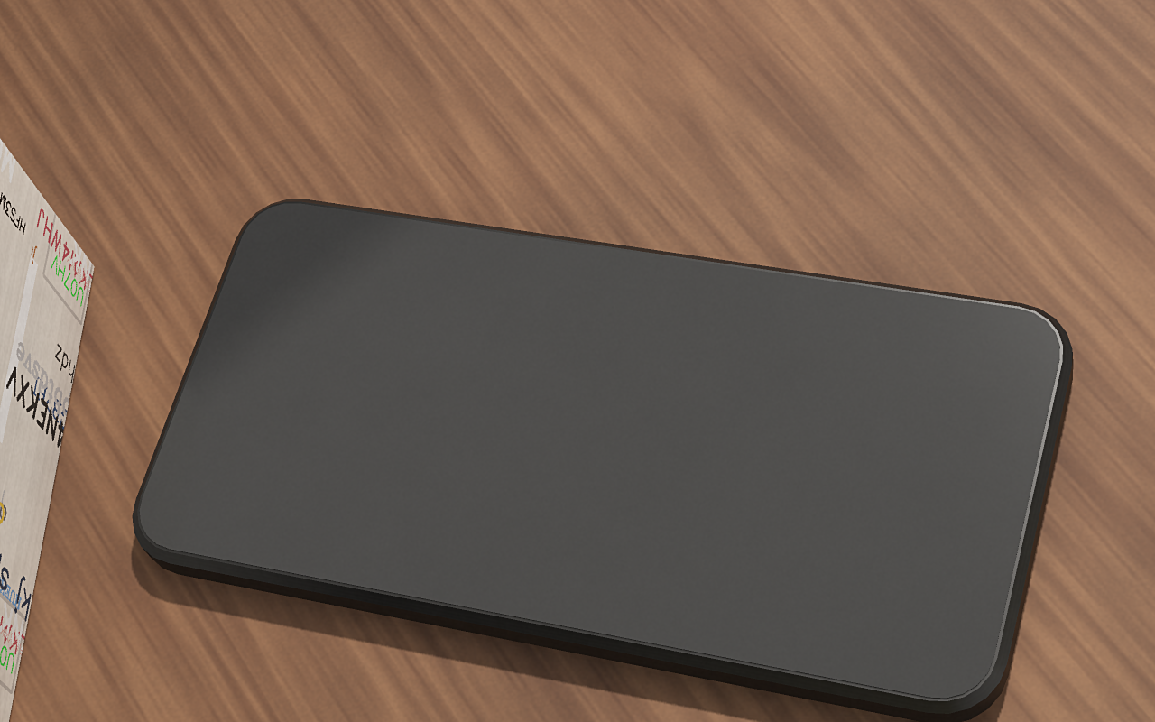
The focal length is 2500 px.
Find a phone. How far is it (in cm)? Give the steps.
Pixel: (619, 454)
Edge pixels: (190, 357), (1040, 526)
Apparent span = sqrt((1040 - 190)**2 + (526 - 357)**2) = 867 px
Real span ~ 15.5 cm
Depth = focal length * real span / apparent span = 2500 * 15.5 / 867 = 44.7 cm
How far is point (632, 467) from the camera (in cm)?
42.4
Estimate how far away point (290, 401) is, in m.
0.444
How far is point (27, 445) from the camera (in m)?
0.444
